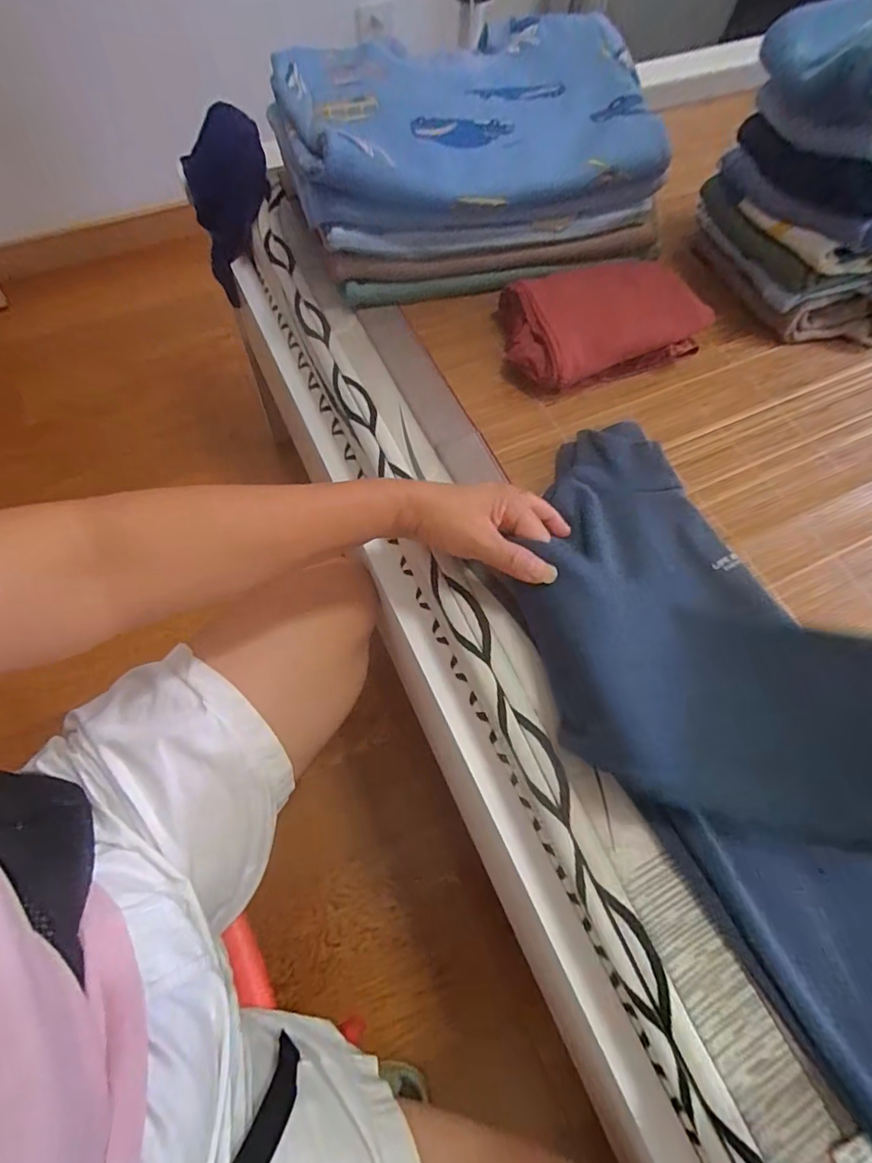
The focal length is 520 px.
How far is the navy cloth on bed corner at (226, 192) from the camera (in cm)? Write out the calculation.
Edge pixels: (219, 101), (238, 308)
Actual size ≈ 25.9 cm
Apparent size = √((238 - 219)² + (308 - 101)²) = 208 px
Depth = focal length · actual size / apparent size = 520 · 25.9 / 208 = 64.8 cm
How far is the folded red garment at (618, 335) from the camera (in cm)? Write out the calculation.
Edge pixels: (504, 356), (712, 310)
Actual size ≈ 21.5 cm
Apparent size = √((712 - 504)² + (356 - 310)²) = 213 px
Depth = focal length · actual size / apparent size = 520 · 21.5 / 213 = 52.5 cm
